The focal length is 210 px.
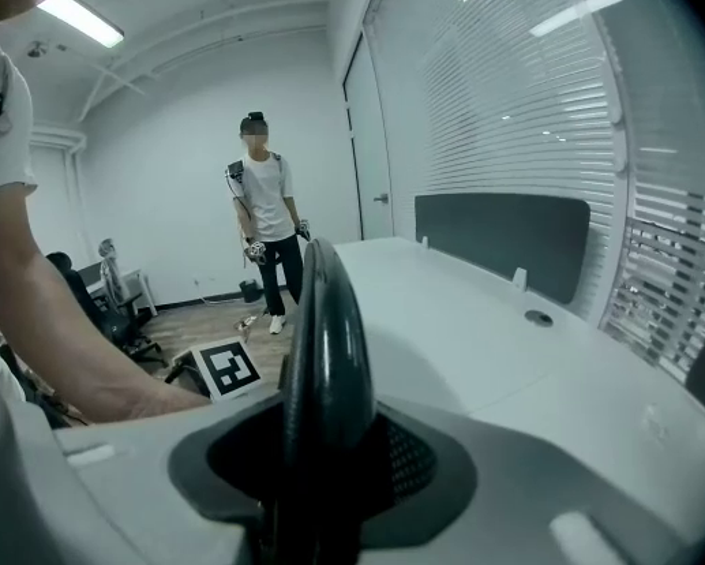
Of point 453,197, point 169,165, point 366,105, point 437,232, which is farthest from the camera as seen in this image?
point 169,165

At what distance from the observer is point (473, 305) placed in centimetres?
45.7

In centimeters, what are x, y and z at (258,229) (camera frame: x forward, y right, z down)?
(141.9, -69.9, -40.5)

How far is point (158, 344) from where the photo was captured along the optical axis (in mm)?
1512

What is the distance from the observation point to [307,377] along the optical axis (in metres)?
0.072

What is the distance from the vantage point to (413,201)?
3.533 feet

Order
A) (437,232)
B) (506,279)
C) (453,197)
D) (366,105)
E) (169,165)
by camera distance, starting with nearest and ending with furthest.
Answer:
(506,279) → (453,197) → (437,232) → (366,105) → (169,165)

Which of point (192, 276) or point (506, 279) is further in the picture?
point (192, 276)

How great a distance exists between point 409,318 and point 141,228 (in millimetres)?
3364

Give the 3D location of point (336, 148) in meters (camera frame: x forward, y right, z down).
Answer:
(2.133, -0.149, -1.545)

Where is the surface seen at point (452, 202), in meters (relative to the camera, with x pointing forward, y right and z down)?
(0.741, 0.385, -0.303)

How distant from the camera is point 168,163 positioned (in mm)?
1744

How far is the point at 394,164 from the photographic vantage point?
120.0 cm

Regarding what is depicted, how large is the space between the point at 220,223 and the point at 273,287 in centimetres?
129.7

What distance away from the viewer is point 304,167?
2.147m

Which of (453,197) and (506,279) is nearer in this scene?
(506,279)

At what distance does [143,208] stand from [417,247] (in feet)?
10.620

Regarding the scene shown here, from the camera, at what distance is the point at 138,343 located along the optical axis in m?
1.308

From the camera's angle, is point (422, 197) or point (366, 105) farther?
point (366, 105)

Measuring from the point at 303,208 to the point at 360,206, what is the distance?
26.14 inches

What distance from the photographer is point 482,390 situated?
245 millimetres

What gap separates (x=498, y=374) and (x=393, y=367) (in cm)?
16.2

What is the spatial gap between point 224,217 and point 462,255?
2.515m
